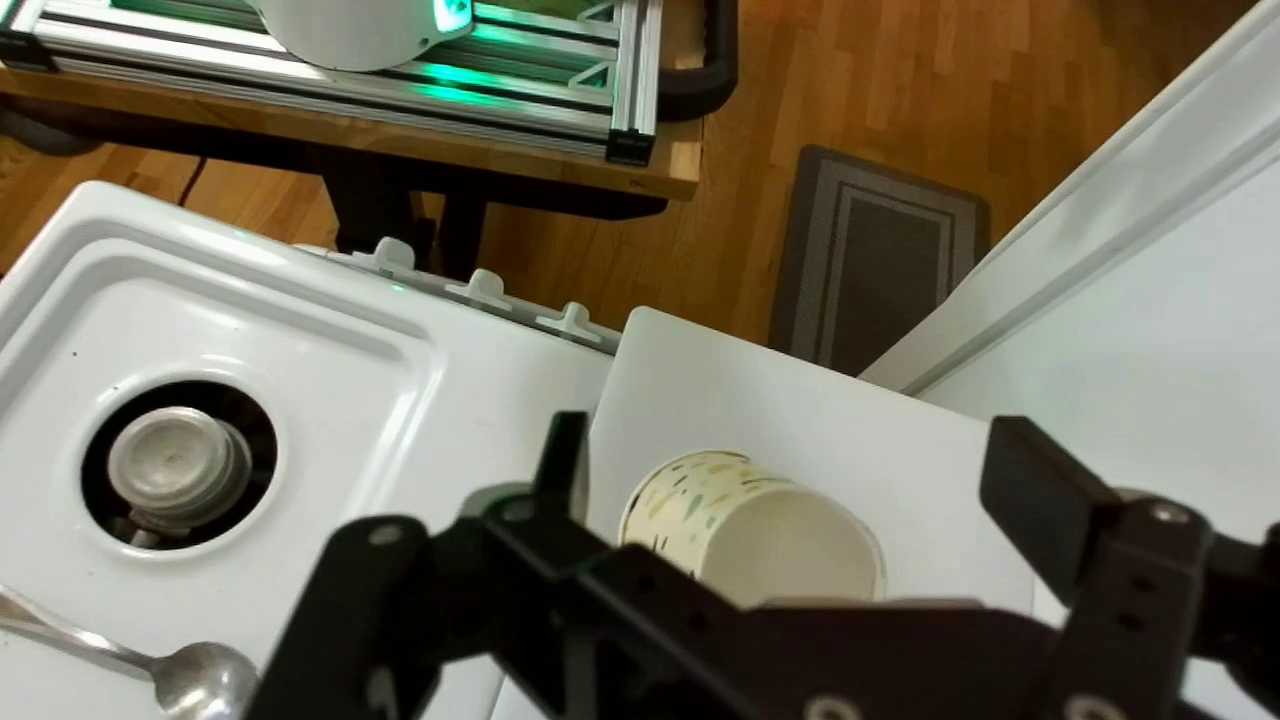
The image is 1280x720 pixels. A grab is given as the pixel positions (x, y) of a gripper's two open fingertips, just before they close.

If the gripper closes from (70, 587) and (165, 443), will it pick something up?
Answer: No

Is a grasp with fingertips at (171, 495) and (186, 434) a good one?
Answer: No

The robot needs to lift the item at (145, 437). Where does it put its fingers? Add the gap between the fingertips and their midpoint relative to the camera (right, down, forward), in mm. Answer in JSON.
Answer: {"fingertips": [[123, 525], [232, 409]], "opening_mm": 81, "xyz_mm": [-267, 59, 422]}

